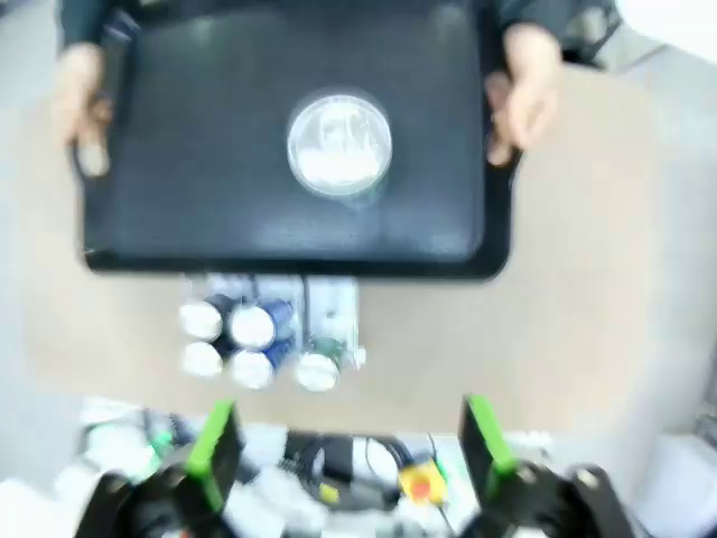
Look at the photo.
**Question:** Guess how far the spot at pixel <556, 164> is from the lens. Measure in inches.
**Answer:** 21.0

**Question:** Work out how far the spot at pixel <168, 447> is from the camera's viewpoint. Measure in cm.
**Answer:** 78.6

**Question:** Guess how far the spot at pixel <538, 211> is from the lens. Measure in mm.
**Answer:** 545

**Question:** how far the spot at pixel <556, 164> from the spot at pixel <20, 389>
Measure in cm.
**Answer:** 250.4

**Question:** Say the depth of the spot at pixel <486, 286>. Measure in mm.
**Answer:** 566

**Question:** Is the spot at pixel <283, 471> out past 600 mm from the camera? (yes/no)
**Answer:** Yes.

